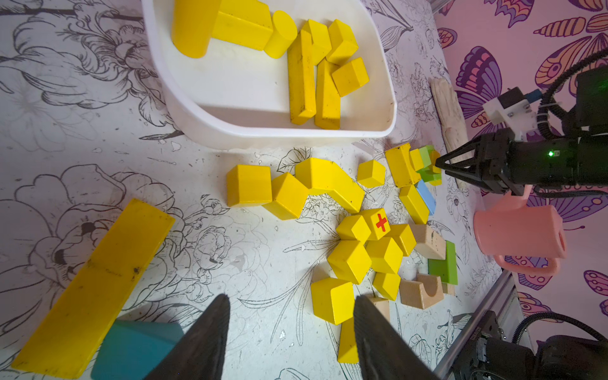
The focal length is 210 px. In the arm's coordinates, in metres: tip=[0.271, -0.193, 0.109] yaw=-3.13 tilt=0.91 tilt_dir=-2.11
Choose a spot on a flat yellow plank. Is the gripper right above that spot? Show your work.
Flat yellow plank: pixel (95, 289)
Spot straight below the gripper: (225, 280)
Gap right in the picture ≈ -0.080 m
Gap up in the picture ≈ 0.002 m
Picture right, in the arm's axes = (cos(yaw), sin(yaw)) = (cos(-3.13), sin(-3.13)) = (-1.000, -0.012)
Picture up, in the arm's axes = (-sin(yaw), cos(yaw)) = (0.012, -1.000)
Move = gap right × picture right + gap up × picture up = -0.080 × (-1.000, -0.012) + 0.002 × (0.012, -1.000) = (0.080, -0.001) m
New position = tip + move = (0.271, -0.193) + (0.080, -0.001) = (0.351, -0.194) m
Distance to move = √(0.080² + (-0.001)²) = 0.080 m
Lined up (within 0.02 m)? 0.080 ≥ 0.02, so no
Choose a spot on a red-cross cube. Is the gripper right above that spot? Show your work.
Red-cross cube: pixel (380, 224)
Spot straight below the gripper: (225, 280)
Gap right in the picture ≈ 0.169 m
Gap up in the picture ≈ 0.050 m
Picture right, in the arm's axes = (cos(yaw), sin(yaw)) = (cos(-3.13), sin(-3.13)) = (-1.000, -0.012)
Picture up, in the arm's axes = (-sin(yaw), cos(yaw)) = (0.012, -1.000)
Move = gap right × picture right + gap up × picture up = 0.169 × (-1.000, -0.012) + 0.050 × (0.012, -1.000) = (-0.168, -0.052) m
New position = tip + move = (0.271, -0.193) + (-0.168, -0.052) = (0.103, -0.245) m
Distance to move = √((-0.168)² + (-0.052)²) = 0.176 m
Lined up (within 0.02 m)? 0.176 ≥ 0.02, so no
